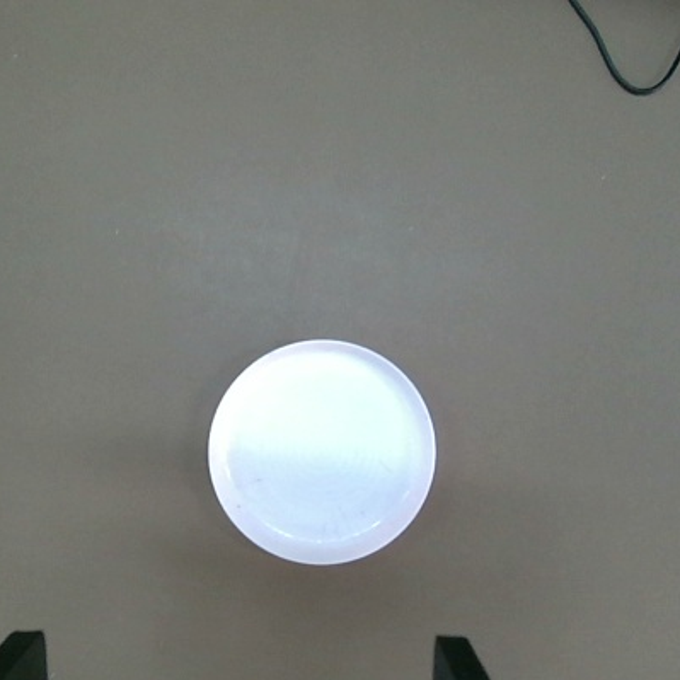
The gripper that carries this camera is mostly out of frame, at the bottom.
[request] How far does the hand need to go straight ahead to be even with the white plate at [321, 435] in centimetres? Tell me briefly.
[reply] Around 39.0 cm to go.
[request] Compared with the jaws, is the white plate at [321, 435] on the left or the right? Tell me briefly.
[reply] Easy: right.
